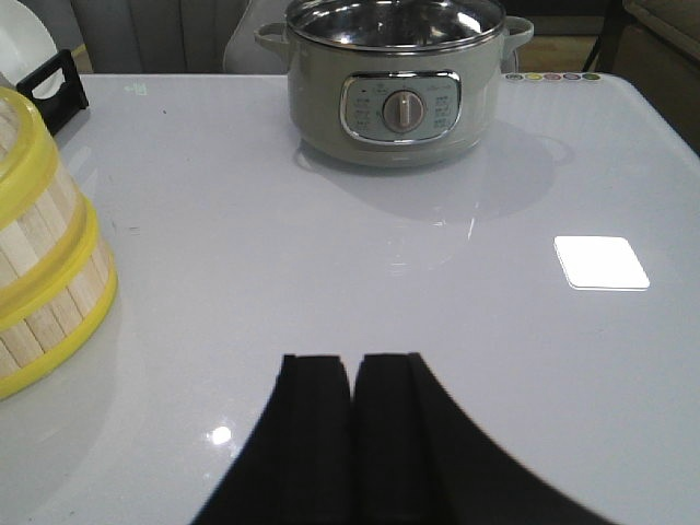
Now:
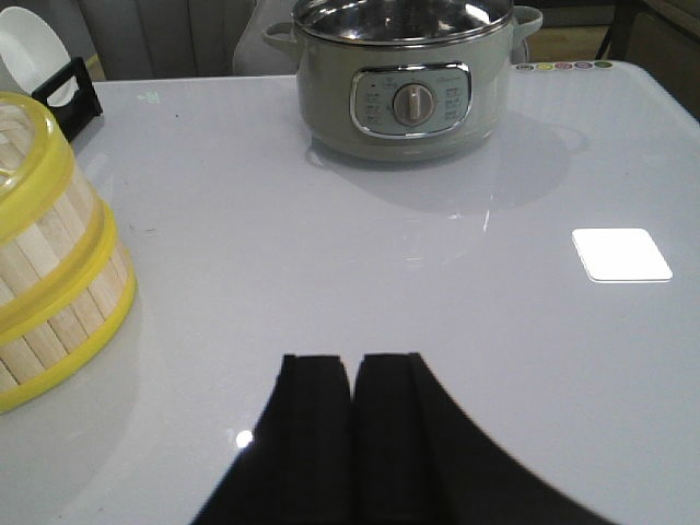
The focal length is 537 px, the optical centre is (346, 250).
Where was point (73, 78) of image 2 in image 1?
[60, 70]
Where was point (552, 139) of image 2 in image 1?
[539, 150]
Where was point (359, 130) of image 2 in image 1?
[348, 135]
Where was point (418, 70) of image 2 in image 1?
[409, 77]
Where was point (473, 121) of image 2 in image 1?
[461, 130]
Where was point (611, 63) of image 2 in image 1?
[599, 76]
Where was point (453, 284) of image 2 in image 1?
[437, 293]
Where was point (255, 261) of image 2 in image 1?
[239, 263]
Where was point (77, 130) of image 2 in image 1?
[61, 124]
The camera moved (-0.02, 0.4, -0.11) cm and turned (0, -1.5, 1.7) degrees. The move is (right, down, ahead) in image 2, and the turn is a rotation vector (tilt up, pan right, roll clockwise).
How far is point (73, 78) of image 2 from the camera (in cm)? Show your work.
Match in image 1: (60, 70)
Lens distortion: small
Without the rotation = (60, 70) rotated by (0, 1.5, -1.7) degrees = (73, 81)
Shift in y = 81 − 78 = 3 px, too small to triangulate
Depth by eye ≈ 70.9 cm
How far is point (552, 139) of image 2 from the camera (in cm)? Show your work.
Match in image 1: (539, 150)
Lens distortion: small
Without the rotation = (539, 150) rotated by (0, 1.5, -1.7) degrees = (552, 143)
Shift in y = 143 − 139 = 4 px, too small to triangulate
Depth by eye ≈ 63.5 cm
